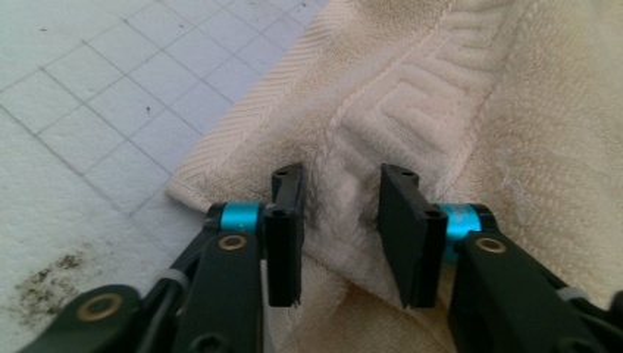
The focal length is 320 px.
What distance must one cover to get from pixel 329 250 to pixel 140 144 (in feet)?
0.270

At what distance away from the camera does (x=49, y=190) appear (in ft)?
0.358

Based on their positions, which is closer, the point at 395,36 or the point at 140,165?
the point at 140,165

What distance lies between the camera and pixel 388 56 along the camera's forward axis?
16.1 cm

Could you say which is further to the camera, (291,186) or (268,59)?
(268,59)

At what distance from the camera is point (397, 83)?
0.153 meters

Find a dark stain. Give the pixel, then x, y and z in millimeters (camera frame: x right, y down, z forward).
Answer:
[52, 283], at (-81, 33, 98)

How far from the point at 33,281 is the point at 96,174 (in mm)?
38

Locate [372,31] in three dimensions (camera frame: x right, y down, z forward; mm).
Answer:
(31, -75, 164)

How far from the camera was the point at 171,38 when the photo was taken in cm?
14.4

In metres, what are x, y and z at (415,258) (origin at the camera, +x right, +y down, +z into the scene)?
(0.025, 0.019, 0.076)

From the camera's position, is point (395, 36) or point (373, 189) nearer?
point (373, 189)

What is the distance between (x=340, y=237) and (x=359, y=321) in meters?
0.025

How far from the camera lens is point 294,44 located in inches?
5.97

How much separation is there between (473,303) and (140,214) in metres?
0.105

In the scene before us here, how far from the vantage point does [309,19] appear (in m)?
0.163

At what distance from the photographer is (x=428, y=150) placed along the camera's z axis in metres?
0.131

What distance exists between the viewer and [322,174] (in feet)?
0.375
